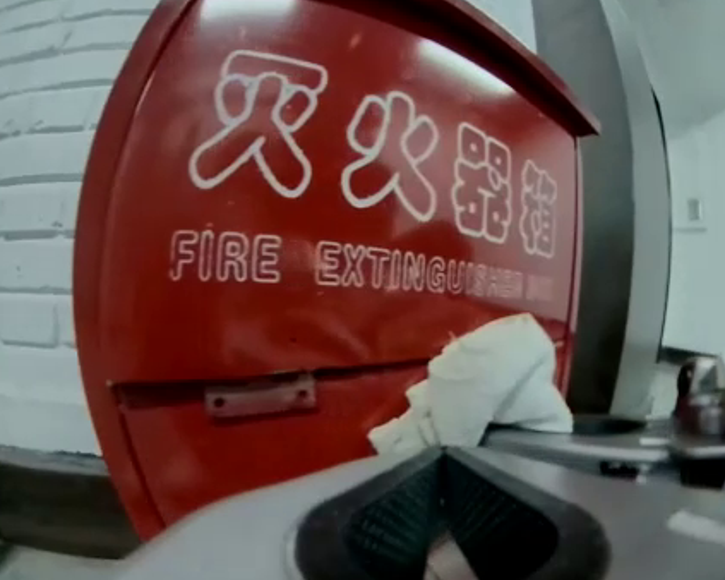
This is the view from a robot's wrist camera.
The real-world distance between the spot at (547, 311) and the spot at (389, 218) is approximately 15.4cm.
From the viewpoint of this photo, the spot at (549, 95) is 16.1cm away.
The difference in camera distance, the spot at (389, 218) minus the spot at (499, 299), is -3.0cm.
